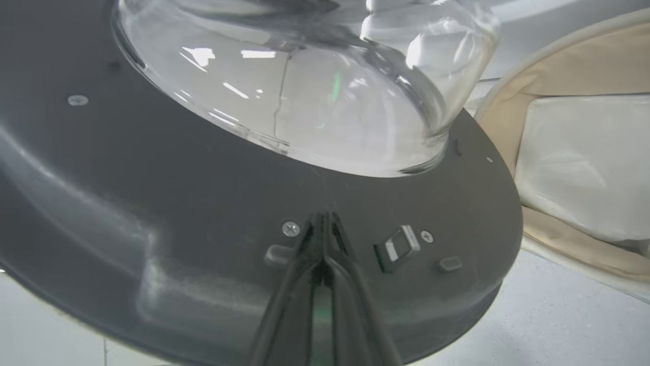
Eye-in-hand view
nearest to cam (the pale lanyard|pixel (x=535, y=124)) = not found
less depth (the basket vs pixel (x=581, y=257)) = the basket
